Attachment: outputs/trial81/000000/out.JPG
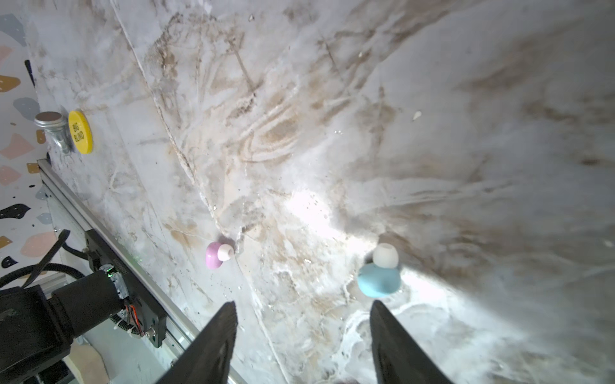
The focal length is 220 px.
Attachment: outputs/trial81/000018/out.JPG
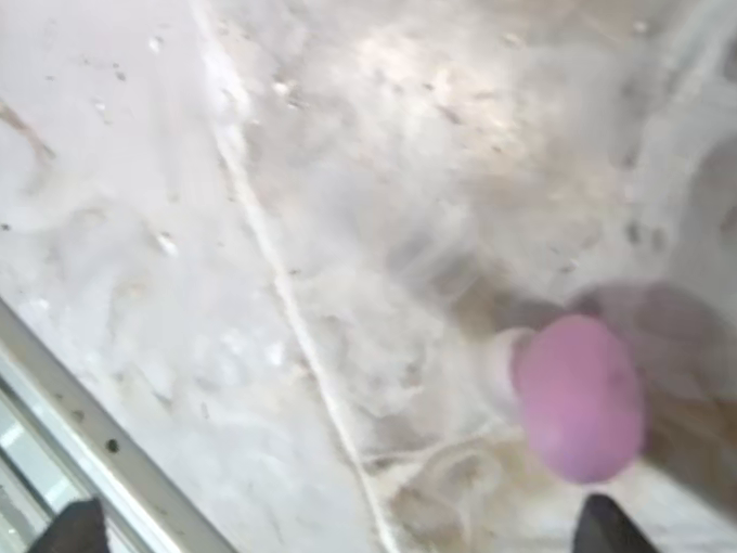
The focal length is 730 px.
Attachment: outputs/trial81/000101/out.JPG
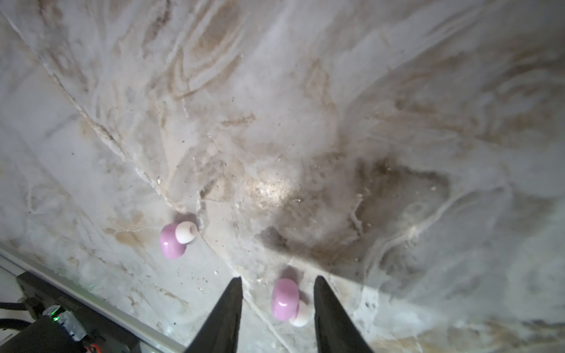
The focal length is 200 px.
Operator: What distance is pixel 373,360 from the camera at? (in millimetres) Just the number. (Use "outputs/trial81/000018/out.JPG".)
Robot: 138
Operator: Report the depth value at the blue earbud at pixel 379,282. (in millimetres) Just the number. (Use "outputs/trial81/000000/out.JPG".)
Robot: 112
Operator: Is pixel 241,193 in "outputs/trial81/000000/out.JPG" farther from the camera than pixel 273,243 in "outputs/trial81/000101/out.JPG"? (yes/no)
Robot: yes
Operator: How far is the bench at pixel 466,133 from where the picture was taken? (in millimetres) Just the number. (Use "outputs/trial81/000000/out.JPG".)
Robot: 86
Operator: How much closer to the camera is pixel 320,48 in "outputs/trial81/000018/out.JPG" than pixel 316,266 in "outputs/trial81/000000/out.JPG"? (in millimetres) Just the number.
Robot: 22
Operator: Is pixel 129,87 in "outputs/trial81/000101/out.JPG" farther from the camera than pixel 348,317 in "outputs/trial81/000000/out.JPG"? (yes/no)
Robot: no
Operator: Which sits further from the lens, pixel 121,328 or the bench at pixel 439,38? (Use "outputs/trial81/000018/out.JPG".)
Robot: pixel 121,328
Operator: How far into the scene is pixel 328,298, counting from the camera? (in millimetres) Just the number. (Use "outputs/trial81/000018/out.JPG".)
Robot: 138
